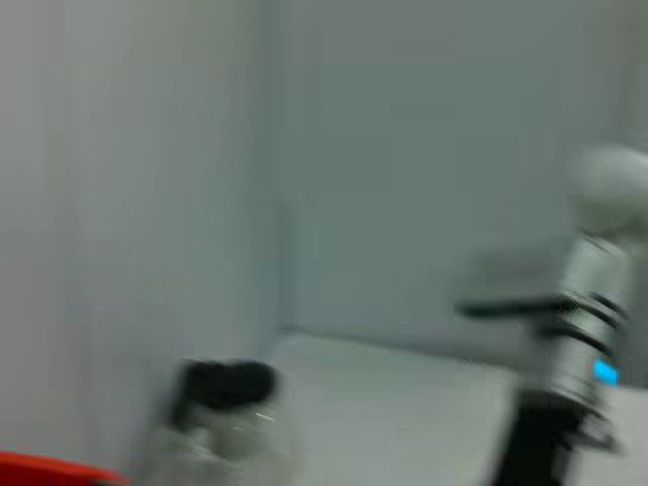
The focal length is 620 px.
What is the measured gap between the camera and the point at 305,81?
78.3 centimetres

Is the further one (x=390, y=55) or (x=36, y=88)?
(x=390, y=55)

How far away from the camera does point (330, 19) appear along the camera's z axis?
749mm

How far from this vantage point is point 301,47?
0.770m

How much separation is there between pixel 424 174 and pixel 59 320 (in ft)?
1.527

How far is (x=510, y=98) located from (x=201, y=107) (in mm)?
353

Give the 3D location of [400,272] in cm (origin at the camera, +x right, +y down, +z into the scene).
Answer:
(11.3, 3.5, 83.7)

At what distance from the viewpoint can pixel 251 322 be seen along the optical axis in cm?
80.8

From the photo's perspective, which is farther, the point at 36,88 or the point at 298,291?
the point at 298,291

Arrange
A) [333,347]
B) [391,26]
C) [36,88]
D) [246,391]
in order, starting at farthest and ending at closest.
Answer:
[333,347] → [391,26] → [246,391] → [36,88]

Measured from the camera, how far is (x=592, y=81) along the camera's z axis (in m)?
0.687

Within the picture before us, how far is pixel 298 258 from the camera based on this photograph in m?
0.877

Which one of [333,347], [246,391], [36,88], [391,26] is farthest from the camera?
[333,347]

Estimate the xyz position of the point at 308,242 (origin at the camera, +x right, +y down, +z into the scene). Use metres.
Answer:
(-0.012, -0.007, 0.862)

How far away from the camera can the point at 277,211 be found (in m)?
0.838

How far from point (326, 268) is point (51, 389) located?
17.23 inches

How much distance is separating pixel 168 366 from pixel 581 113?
53.4 cm

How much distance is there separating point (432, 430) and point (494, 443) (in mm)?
67

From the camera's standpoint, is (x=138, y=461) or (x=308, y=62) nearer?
(x=138, y=461)

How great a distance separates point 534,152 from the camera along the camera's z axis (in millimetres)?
731

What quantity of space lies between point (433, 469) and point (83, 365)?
0.364m

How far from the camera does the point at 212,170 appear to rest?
67.5 centimetres

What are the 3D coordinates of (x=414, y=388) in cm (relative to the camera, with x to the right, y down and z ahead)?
(12.3, 17.8, 78.2)
